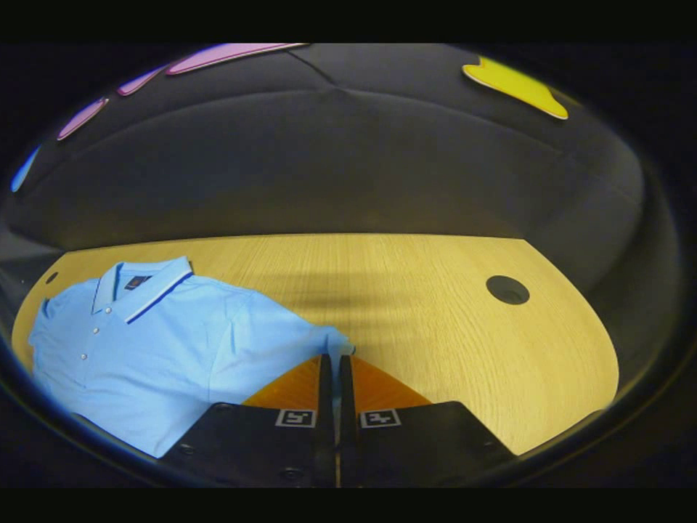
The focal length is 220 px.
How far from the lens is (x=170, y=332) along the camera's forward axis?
0.14m

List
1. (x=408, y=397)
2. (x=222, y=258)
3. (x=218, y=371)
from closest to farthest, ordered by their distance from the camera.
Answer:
1. (x=408, y=397)
2. (x=218, y=371)
3. (x=222, y=258)

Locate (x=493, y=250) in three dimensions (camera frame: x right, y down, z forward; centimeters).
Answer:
(23.4, -2.6, 29.2)

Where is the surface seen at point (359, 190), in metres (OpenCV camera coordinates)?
(0.015, -0.101, 0.263)

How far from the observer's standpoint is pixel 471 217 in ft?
0.97

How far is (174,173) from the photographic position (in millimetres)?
190

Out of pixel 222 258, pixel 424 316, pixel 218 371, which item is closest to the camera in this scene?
pixel 218 371

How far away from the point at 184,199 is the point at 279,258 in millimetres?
183

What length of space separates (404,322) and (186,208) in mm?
331

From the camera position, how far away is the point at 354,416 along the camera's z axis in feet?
0.22

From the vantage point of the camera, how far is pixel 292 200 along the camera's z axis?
0.27 metres

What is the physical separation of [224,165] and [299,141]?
3.81 inches

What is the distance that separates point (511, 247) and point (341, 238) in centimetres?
30.5

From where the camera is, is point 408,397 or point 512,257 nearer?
point 408,397

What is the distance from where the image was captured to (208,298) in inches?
7.22

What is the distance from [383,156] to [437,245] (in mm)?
157

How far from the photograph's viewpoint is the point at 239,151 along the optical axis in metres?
0.20

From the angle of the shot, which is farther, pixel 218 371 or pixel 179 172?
pixel 179 172

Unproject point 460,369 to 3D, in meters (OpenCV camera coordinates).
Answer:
(0.090, 0.091, 0.132)

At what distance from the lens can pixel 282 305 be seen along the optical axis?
0.20 meters

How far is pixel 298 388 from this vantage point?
8.8 centimetres

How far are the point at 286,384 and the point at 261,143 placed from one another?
9.87 inches

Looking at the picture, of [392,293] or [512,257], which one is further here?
[512,257]
